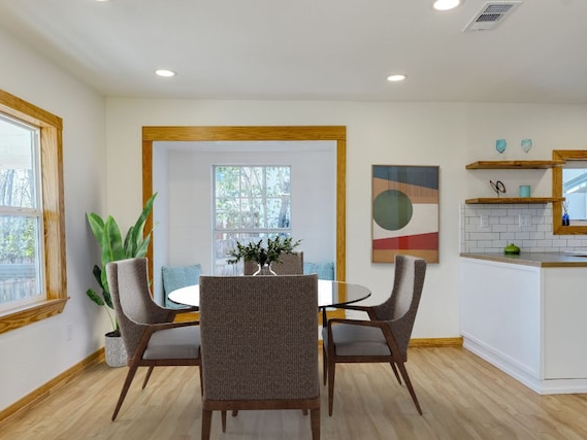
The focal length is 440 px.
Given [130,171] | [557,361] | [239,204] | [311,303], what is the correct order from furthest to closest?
[239,204] → [130,171] → [557,361] → [311,303]

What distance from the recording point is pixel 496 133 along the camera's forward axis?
13.7 ft

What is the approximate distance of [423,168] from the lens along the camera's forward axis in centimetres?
413

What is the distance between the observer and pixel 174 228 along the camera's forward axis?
5449 mm

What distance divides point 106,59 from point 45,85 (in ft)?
1.51

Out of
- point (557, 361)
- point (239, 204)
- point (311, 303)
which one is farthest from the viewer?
point (239, 204)

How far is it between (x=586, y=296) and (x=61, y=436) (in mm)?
3311

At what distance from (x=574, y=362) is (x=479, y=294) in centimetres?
96

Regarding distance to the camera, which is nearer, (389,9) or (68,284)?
(389,9)

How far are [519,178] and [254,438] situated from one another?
11.1ft

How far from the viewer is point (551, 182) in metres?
4.18

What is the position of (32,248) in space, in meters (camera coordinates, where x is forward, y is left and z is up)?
(3.11, 1.84, -0.20)

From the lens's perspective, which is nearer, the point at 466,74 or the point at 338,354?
the point at 338,354

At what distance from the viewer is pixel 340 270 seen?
4.10 meters

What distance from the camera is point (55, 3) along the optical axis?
2.32m

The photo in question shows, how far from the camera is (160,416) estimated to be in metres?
2.60

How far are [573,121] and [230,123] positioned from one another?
329 cm

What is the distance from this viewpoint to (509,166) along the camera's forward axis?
399 centimetres

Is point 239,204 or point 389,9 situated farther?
point 239,204

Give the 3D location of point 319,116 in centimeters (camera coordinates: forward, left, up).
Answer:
(411, -24, 97)

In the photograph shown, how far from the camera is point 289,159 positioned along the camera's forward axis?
18.4 feet

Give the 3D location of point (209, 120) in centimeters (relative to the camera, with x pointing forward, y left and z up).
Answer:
(409, 78, 93)

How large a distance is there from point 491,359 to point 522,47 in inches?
94.5
